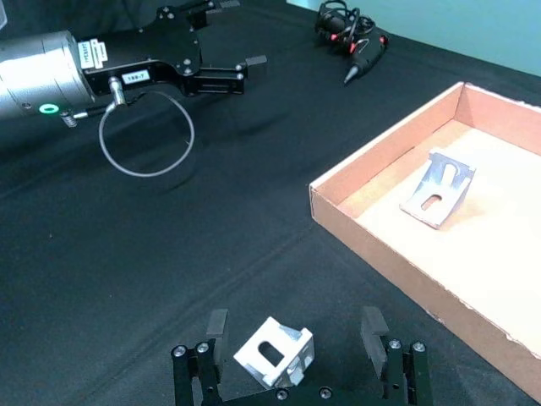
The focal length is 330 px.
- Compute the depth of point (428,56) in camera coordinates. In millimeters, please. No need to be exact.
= 438
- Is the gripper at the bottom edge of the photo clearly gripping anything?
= No, its jaws are open on either side of a silver metal bracket, with no clear grip on it.
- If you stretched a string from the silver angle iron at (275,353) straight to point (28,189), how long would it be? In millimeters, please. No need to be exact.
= 329
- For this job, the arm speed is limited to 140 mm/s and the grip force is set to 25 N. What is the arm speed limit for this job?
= The arm speed limit is 140 mm/s.
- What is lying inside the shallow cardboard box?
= A slotted silver metal bracket is lying inside the cardboard box.
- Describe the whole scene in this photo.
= A black gripper at the bottom edge has its jaws on either side of a silver metal bracket on a black surface. A shallow cardboard box to the right has a similar bracket inside it. Another robot arm with a gripper reaches in from the upper left, and a dark device with a bundled cable lies at the back.
